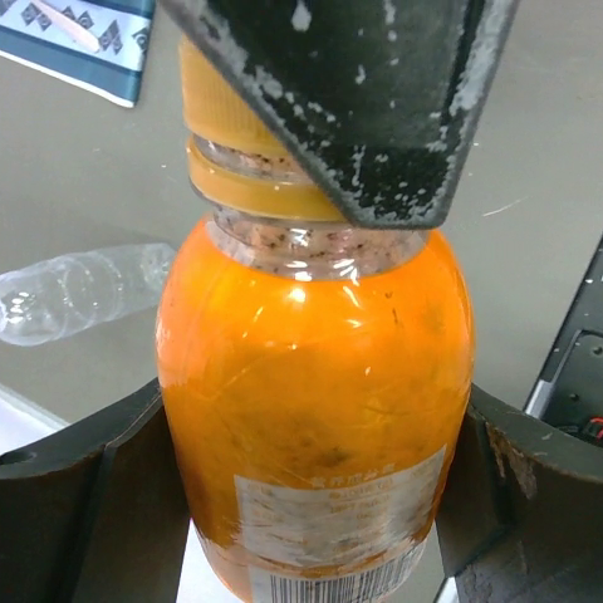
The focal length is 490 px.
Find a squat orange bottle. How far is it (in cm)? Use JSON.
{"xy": [315, 333], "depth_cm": 7.0}
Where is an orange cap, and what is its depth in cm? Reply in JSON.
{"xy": [220, 118], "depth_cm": 6.2}
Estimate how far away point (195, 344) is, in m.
0.077
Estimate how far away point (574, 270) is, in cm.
35.2
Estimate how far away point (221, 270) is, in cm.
7.5
